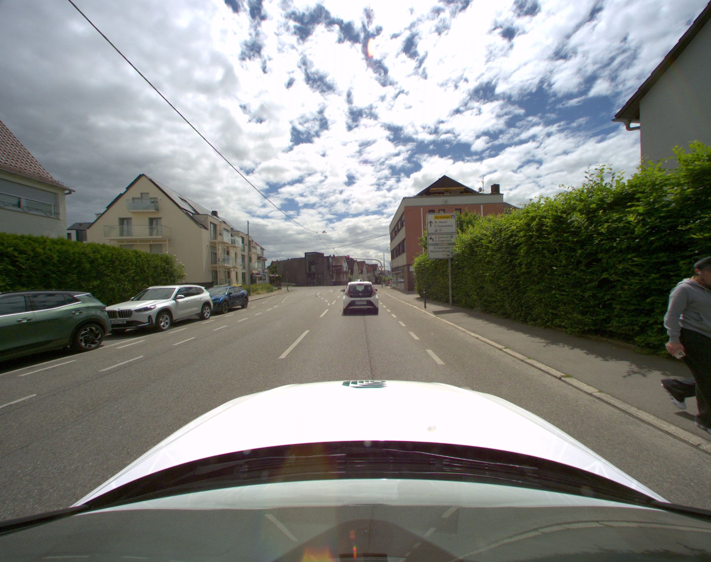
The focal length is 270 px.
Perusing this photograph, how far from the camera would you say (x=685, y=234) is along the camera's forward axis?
3766 mm

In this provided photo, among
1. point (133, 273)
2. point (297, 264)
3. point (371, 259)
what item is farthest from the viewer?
point (297, 264)

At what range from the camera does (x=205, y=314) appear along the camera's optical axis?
40.2 feet

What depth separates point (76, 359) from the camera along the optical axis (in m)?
6.30

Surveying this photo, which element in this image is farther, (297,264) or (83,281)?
(297,264)

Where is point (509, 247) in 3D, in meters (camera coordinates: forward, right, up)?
(7.91, 4.44, 0.94)

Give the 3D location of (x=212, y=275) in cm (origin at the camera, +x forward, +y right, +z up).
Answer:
(3086, -1714, 47)

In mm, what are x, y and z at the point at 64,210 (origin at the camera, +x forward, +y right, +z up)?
(15719, -17511, 4046)

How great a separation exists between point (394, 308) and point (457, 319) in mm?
4728

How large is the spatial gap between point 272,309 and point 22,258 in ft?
30.2

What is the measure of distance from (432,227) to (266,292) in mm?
27650

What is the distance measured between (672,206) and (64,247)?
16722mm

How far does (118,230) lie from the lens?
2730 cm

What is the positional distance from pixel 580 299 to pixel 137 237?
33740 millimetres

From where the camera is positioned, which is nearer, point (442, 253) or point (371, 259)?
point (442, 253)

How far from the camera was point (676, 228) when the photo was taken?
3941mm

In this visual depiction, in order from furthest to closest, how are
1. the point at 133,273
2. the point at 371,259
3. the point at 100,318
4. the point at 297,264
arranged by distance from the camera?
the point at 297,264 → the point at 371,259 → the point at 133,273 → the point at 100,318

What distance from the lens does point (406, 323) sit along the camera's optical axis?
354 inches

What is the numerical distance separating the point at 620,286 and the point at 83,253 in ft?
54.6

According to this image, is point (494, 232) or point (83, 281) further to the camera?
point (83, 281)

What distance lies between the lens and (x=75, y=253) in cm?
1018

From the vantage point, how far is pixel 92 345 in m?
6.97

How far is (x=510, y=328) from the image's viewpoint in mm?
7199
